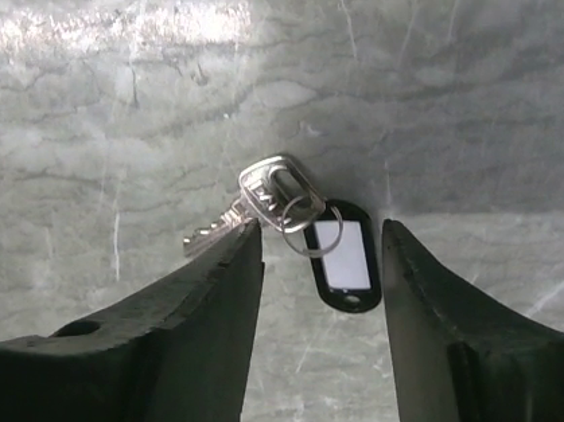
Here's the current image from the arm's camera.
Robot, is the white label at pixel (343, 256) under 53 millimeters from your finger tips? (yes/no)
Yes.
